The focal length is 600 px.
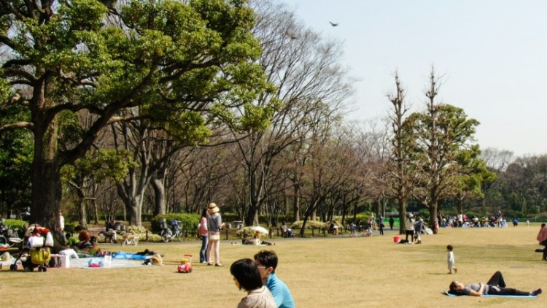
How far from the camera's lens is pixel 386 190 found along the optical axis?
51.4 metres

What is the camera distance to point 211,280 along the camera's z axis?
1270 cm

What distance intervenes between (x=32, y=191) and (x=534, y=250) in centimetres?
1732

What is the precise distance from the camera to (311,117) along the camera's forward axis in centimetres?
3806

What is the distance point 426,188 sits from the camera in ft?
142

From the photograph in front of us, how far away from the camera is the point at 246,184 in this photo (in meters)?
51.3

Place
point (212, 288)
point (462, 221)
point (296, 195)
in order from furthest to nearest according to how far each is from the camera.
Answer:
point (462, 221) > point (296, 195) > point (212, 288)

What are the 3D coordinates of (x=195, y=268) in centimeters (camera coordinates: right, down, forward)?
(-197, 287, 1516)

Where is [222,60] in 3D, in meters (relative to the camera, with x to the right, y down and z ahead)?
(-1.50, -2.75, 17.83)

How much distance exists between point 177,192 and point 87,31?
4135 cm

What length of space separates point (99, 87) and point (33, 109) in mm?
2212

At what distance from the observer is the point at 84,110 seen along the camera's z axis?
35.0 m

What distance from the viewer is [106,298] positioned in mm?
10258

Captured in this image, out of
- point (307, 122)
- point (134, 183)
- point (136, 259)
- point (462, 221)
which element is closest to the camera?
point (136, 259)

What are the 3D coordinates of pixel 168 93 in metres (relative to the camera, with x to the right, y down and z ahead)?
(-3.41, -1.98, 19.64)

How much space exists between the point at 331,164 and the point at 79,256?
28.1 m

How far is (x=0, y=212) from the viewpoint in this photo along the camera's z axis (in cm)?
3994

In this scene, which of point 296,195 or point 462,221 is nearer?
point 296,195

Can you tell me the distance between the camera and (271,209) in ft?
183

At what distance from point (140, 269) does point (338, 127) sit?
111 ft

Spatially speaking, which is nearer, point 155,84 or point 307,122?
point 155,84

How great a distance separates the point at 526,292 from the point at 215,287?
18.8 feet

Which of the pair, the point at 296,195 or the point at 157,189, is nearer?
the point at 157,189
